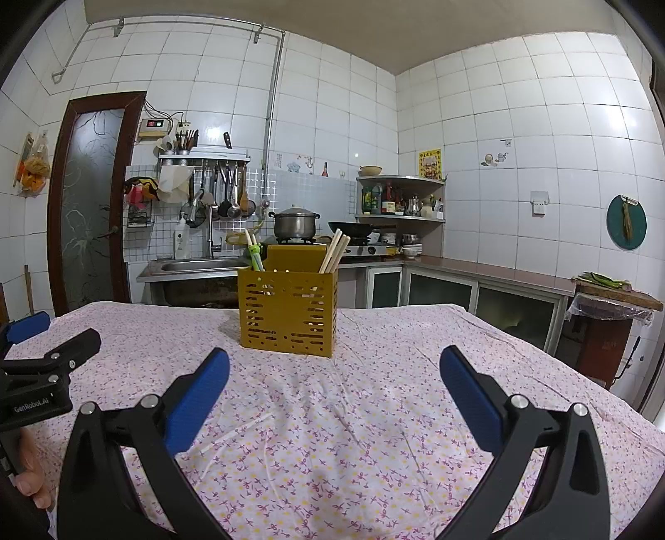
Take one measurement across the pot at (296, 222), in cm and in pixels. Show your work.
Actual size ~ 23.5 cm
Edge pixels: (274, 222), (315, 221)
Size in pixels = sqrt((315 - 274)**2 + (222 - 221)**2) = 41 px
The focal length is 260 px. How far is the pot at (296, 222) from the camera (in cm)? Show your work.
Distance from the camera = focal length * actual size / size in pixels = 260 * 23.5 / 41 = 149.0 cm
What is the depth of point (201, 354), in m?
0.35
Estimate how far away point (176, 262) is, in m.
1.22
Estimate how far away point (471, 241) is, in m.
1.77
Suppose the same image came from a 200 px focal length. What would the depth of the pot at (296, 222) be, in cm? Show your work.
Distance from the camera = focal length * actual size / size in pixels = 200 * 23.5 / 41 = 114.6 cm
